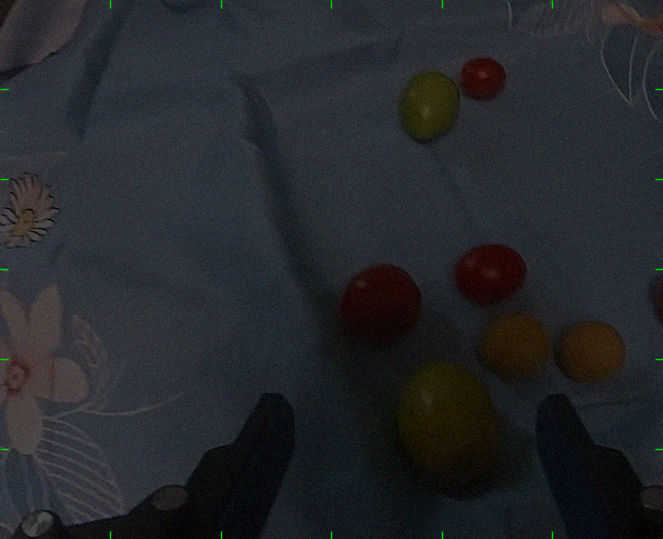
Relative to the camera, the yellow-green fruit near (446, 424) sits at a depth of 0.142 meters.
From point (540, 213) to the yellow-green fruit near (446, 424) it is 0.130 meters.
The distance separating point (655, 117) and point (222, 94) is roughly 0.271 meters.
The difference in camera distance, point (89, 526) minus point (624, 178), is -0.154 meters.
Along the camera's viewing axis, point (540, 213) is 0.222 meters out.
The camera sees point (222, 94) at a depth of 0.265 meters.
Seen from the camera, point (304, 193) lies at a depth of 0.251 meters.
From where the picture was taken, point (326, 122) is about 0.282 meters away.
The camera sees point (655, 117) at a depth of 0.250 meters.
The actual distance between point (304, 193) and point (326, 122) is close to 0.058 meters.
